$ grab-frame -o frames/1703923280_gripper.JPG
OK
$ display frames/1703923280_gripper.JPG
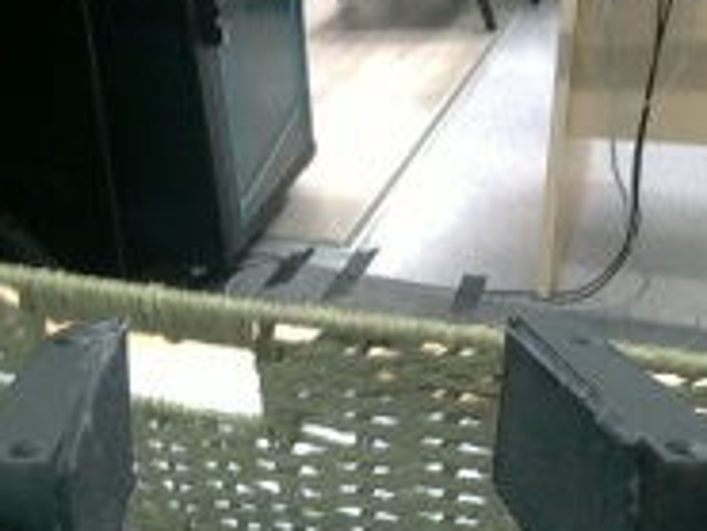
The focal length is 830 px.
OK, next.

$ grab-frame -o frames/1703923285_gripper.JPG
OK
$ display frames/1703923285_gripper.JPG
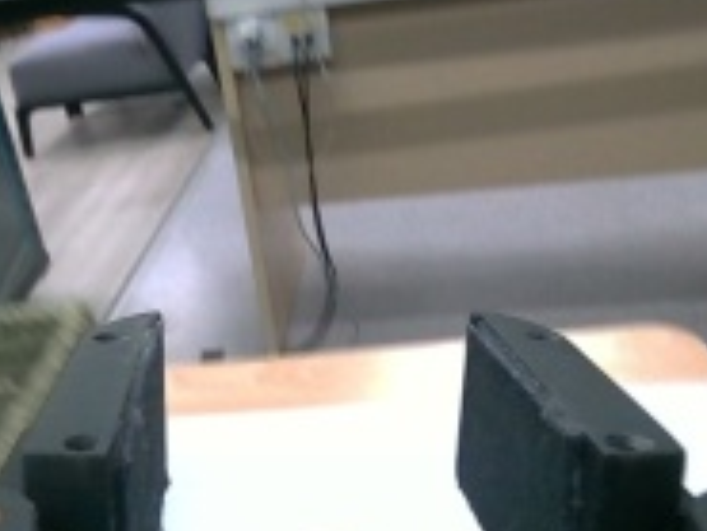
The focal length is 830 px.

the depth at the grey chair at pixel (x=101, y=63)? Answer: 10.1 ft.
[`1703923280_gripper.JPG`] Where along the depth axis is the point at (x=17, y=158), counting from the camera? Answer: 4.8 ft.
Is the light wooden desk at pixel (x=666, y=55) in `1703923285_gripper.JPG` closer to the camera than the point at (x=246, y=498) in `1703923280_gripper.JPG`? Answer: No.
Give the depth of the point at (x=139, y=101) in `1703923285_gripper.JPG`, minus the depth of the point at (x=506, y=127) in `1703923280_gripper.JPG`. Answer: 4.5 ft.
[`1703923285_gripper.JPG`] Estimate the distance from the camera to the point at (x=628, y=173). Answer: 5.0 ft.
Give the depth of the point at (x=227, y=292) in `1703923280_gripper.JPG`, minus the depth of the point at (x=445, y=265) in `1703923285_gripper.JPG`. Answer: -0.9 ft.
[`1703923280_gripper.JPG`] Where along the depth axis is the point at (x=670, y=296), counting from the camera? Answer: 5.4 ft.
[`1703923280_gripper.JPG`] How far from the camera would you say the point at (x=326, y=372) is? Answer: 0.8 ft.
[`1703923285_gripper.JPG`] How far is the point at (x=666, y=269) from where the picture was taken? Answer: 6.1 ft.
